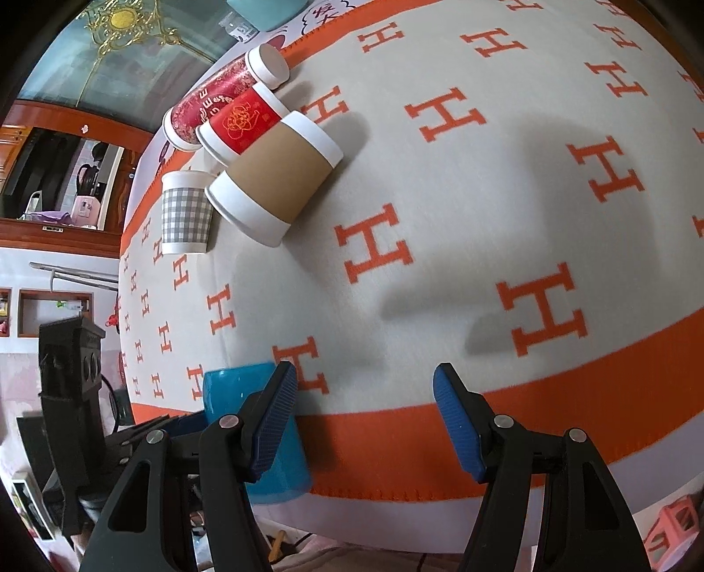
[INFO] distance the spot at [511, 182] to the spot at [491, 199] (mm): 19
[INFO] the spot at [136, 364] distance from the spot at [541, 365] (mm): 646
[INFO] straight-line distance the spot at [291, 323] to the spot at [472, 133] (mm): 191
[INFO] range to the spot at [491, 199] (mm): 140
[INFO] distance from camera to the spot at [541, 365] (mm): 125
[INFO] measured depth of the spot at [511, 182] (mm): 134
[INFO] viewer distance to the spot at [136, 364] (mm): 406
